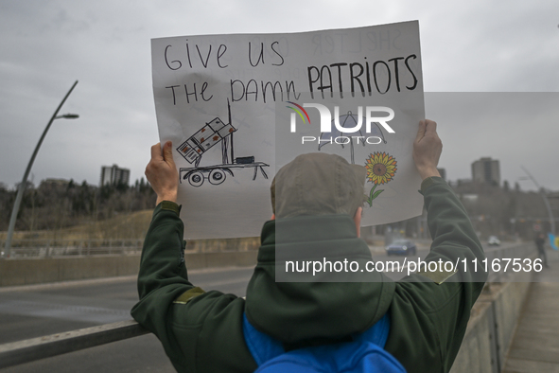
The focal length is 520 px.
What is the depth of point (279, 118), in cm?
132.0
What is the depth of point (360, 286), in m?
0.843
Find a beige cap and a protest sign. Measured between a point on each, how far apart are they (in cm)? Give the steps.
Beige cap: pixel (318, 186), depth ≈ 90.8 cm
Protest sign: pixel (278, 99), depth ≈ 131.5 cm
Difference across the image ≈ 22.9 cm
Depth difference = 131.5 − 90.8 = 40.7 cm
Total distance = √(difference across the image² + depth difference²) = √(22.9² + 40.7²) = 46.7 cm
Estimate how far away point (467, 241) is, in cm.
104.8
